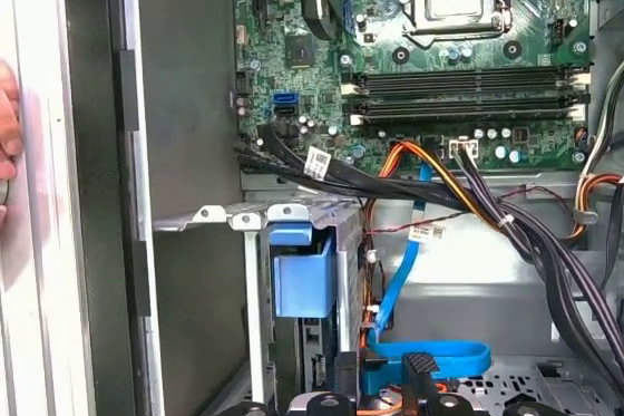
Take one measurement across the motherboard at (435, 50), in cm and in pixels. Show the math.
True span ~ 24.3 cm
Edge pixels: (236, 50), (588, 50)
Span in the image = 588 - 236 = 352 px
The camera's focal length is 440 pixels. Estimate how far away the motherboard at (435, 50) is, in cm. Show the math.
Distance from the camera = focal length * true span / span in the image = 440 * 24.3 / 352 = 30.4 cm
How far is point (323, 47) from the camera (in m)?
0.314
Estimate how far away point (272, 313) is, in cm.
19.1
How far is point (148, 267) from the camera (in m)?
0.181
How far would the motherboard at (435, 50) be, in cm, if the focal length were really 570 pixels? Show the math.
Distance from the camera = focal length * true span / span in the image = 570 * 24.3 / 352 = 39.3 cm
